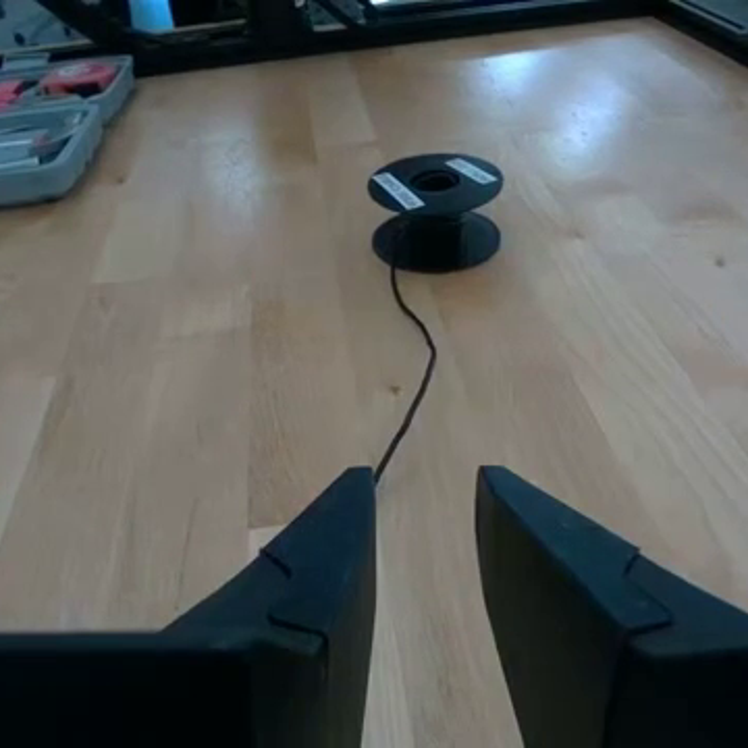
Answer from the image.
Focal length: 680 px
the small black spool at 435,239 left/right of gripper:
Right
the small black spool at 435,239 forward distance from tips along the gripper's pointing direction:
0.265 meters
